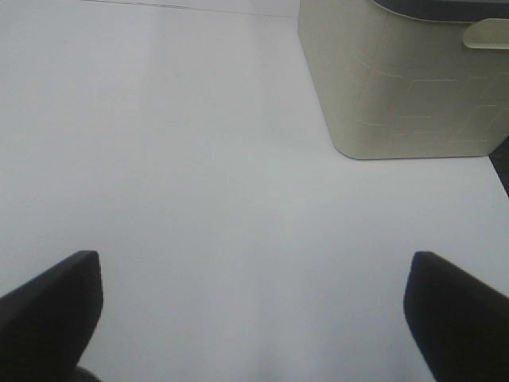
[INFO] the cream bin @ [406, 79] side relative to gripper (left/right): right
